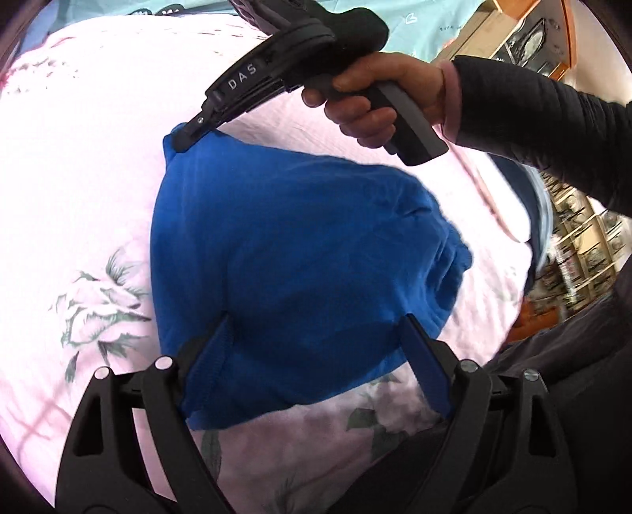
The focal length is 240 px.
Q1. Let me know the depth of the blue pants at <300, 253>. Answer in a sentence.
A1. Relative to the camera, the blue pants at <300, 253> sit at a depth of 11.6 centimeters.

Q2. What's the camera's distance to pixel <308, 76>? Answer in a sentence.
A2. The distance from the camera to pixel <308, 76> comes out to 13.0 centimeters.

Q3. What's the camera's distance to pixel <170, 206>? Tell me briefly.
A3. Pixel <170, 206> lies at roughly 12.5 centimeters from the camera.

